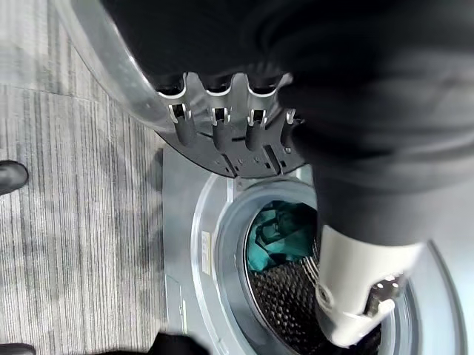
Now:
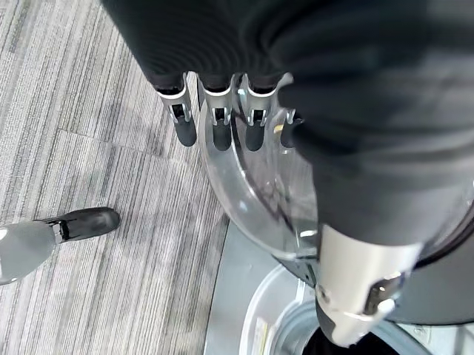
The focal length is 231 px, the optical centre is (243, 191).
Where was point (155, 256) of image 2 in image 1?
[87, 206]
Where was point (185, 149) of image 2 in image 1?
[90, 83]
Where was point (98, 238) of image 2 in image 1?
[9, 196]
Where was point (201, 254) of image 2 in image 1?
[141, 197]
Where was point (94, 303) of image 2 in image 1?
[28, 264]
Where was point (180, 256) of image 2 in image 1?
[117, 202]
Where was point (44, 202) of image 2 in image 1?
out of view
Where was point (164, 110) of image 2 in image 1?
[50, 38]
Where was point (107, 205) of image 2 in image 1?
[8, 157]
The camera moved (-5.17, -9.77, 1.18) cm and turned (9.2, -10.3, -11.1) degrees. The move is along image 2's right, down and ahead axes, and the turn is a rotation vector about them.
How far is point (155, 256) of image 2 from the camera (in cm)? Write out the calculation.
Match in image 1: (87, 206)
Lens distortion: small
Corrected for the turn = (87, 206) rotated by (-9.2, 10.3, 11.1) degrees = (136, 216)
Disparity in y = 216 - 256 = -40 px
Pixels from centre = 216 - 191 = 25 px
Depth = (focal length * move down - pixels from centre * move ahead) / disparity = (231 * (-9.77) - 25 * 1.18) / (-40) = (-2256.87 - 29.5) / (-40) = -2286.37 / (-40) = 57.2 cm
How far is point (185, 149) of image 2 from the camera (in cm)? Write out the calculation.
Match in image 1: (90, 83)
Lens distortion: small
Corrected for the turn = (90, 83) rotated by (-9.2, 10.3, 11.1) degrees = (167, 113)
Disparity in y = 113 - 149 = -36 px
Pixels from centre = 113 - 191 = -78 px
Depth = (focal length * move down - pixels from centre * move ahead) / disparity = (231 * (-9.77) - (-78) * 1.18) / (-36) = (-2256.87 - (-92.04)) / (-36) = -2164.83 / (-36) = 60.1 cm
